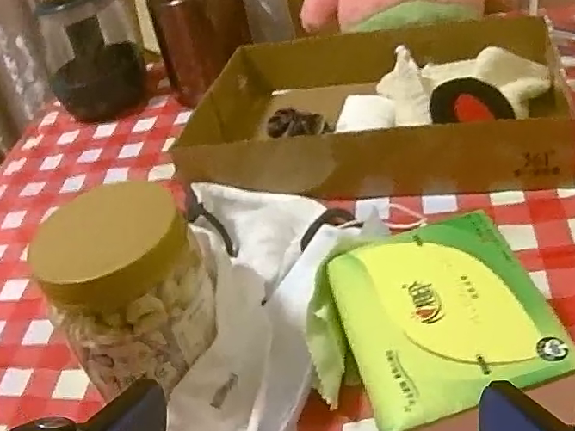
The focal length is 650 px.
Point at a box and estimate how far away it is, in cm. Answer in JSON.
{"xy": [442, 316], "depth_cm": 30.2}
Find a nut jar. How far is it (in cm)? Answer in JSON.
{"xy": [116, 261], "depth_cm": 31.6}
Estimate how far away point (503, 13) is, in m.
0.677
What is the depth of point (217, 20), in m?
0.684
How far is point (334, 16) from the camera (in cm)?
68.1
